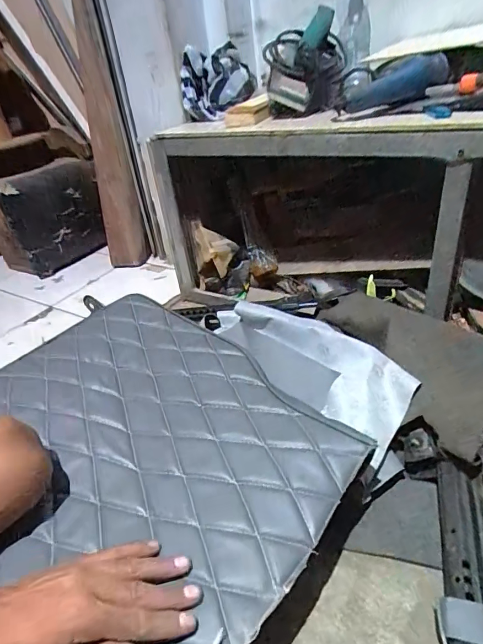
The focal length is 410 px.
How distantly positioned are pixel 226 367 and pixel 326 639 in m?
0.33

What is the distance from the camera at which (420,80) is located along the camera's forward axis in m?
0.71

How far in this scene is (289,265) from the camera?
3.126 ft

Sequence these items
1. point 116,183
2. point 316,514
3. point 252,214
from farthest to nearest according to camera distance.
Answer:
point 116,183 > point 252,214 > point 316,514

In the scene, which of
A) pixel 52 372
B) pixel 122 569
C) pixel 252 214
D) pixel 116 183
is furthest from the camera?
pixel 116 183

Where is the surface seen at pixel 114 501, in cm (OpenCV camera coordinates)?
(-14.1, 19.9, 45.1)

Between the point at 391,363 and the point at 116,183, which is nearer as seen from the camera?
the point at 391,363

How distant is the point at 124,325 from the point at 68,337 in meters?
0.10

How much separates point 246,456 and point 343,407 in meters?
0.18

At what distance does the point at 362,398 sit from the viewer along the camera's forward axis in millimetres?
570

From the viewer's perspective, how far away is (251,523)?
0.40 meters

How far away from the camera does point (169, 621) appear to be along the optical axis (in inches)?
12.72

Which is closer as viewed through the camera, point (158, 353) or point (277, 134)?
point (158, 353)

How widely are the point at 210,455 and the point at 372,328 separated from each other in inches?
14.93

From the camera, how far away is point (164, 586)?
1.148ft

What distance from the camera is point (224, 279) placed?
98.9 centimetres

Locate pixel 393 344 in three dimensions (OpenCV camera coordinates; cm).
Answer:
(23.3, 3.4, 62.0)

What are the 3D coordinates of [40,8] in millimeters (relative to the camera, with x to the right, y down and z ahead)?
(-501, -782, 1021)

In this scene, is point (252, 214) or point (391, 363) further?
point (252, 214)

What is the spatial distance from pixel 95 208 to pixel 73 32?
42.8cm

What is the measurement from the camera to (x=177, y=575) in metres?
0.36

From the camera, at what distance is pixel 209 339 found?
642 mm

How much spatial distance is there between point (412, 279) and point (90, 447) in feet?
2.09
